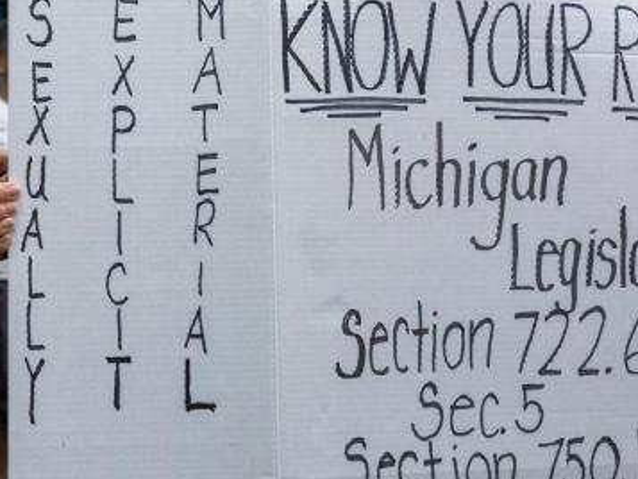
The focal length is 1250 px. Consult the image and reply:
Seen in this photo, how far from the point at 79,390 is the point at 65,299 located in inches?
3.0

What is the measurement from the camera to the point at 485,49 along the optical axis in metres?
1.11

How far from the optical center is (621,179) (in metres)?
1.14

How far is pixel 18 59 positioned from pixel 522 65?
1.44 ft

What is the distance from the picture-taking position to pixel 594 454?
1129 mm

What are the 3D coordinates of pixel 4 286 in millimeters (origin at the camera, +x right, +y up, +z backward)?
(-1002, -151, -3933)

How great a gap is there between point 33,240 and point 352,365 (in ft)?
0.95

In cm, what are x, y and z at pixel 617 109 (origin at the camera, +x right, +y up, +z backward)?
(27, 12, -114)

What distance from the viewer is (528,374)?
1.11 metres

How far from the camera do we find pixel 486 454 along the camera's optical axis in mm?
1104

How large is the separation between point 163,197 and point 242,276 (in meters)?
0.09

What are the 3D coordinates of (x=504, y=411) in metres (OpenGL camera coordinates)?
(0.16, -0.15, -1.11)

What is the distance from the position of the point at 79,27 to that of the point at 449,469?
0.49 m

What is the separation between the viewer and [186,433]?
3.42 feet

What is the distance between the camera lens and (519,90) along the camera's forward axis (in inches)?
43.8

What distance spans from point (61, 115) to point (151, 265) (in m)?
0.15

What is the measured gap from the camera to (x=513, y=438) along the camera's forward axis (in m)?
1.11

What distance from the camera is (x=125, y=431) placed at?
1.03 metres
